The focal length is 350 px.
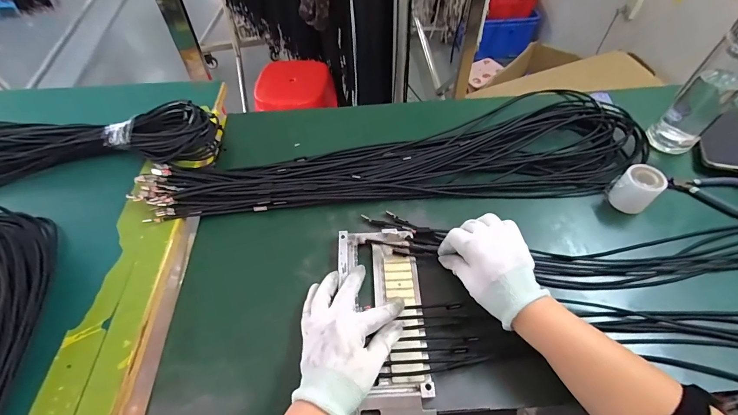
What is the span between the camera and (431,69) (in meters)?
1.531

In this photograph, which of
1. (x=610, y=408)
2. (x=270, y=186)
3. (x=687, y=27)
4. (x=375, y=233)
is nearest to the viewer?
(x=610, y=408)

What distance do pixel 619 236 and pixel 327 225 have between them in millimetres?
396

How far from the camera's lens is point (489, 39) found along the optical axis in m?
1.787

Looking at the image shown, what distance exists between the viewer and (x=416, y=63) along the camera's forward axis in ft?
5.874

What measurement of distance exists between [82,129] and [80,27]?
84.23 inches

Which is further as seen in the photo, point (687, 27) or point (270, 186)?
point (687, 27)

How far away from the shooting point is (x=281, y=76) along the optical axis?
1.274 meters

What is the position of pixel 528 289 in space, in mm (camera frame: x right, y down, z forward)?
(164, 85, 358)

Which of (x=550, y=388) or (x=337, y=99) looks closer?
(x=550, y=388)

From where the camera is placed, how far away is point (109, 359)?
1.244 feet

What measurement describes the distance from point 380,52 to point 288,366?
2.584 feet

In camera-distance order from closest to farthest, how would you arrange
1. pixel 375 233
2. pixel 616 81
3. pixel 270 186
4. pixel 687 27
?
pixel 375 233, pixel 270 186, pixel 687 27, pixel 616 81

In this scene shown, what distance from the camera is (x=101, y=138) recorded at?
1.767 feet

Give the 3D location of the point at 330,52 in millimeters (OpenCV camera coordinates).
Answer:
(-138, -552, 1238)

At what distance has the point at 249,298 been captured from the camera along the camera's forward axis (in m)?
0.427

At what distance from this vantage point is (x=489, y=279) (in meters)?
0.365

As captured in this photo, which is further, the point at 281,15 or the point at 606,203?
the point at 281,15

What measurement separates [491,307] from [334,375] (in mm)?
176

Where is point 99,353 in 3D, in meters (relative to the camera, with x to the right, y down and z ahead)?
(-0.298, 0.161, 0.383)

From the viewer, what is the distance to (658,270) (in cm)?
43.9

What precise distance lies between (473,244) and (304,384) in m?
0.227

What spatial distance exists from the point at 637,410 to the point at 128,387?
489 millimetres
